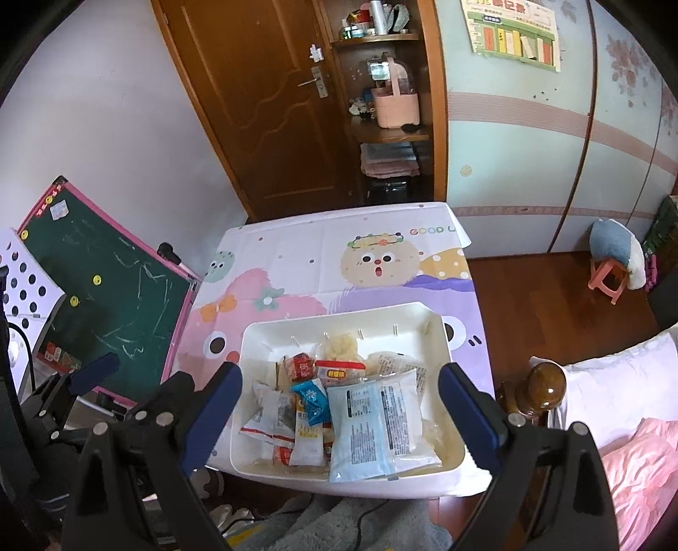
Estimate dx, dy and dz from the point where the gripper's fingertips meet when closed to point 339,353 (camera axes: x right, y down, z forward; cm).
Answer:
(-0.2, 6.4, 28.6)

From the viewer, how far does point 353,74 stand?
3.388ft

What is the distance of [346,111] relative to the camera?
3.937ft

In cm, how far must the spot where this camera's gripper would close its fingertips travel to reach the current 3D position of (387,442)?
20.2

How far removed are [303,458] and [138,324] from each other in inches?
26.59

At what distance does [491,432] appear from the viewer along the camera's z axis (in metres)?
0.068

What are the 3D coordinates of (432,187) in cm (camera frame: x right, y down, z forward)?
(39.1, -44.2, 98.0)

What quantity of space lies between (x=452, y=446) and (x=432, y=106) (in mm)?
950

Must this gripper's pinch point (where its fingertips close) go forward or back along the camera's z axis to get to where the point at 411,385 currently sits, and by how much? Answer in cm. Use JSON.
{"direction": "forward", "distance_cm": 19.8}

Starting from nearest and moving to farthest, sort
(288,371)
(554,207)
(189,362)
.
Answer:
(288,371), (189,362), (554,207)

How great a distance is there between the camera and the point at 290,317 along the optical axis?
52.0 centimetres

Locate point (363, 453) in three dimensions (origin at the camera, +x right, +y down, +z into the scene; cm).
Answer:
(2.8, 18.8, 26.0)

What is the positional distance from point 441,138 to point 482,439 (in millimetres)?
986

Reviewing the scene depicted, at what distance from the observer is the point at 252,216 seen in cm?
188.5

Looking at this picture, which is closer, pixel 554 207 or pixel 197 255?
pixel 554 207

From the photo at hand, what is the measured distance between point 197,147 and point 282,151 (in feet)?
1.802

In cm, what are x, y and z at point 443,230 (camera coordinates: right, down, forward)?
(24.7, -14.7, 57.1)

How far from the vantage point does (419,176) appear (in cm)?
116.6

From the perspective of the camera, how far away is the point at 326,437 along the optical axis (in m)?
0.347

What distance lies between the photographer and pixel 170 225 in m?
1.093

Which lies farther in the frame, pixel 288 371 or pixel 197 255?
pixel 197 255

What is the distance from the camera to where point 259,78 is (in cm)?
102.0

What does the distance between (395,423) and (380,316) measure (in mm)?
170

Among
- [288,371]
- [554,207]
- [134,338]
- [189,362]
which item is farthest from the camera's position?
[554,207]

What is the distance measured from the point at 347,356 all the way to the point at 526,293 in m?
1.220

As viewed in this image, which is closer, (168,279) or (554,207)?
(168,279)

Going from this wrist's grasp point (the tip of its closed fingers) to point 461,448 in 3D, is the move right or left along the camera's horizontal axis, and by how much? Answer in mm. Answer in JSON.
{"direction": "right", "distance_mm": 149}
